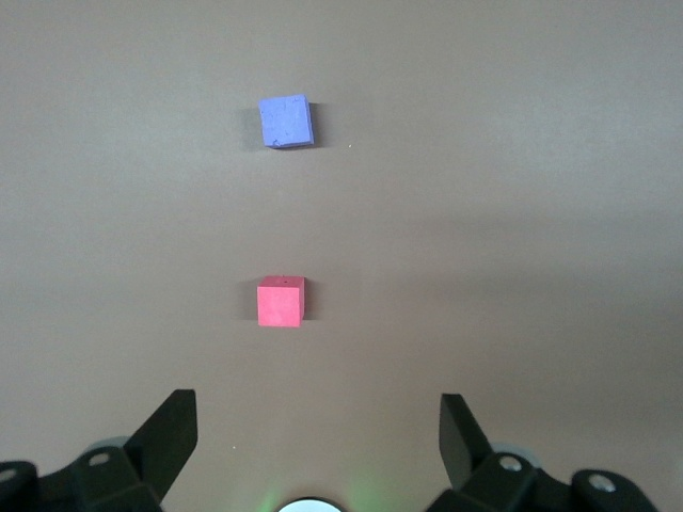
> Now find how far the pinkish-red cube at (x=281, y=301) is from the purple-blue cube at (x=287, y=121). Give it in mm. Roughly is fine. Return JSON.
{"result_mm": 245}
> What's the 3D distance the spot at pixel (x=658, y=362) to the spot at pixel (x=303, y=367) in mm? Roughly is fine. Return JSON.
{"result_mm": 571}
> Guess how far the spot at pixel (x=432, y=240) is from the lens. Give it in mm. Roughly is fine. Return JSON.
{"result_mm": 623}
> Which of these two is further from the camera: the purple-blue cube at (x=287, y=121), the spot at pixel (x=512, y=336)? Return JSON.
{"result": "spot at pixel (x=512, y=336)"}
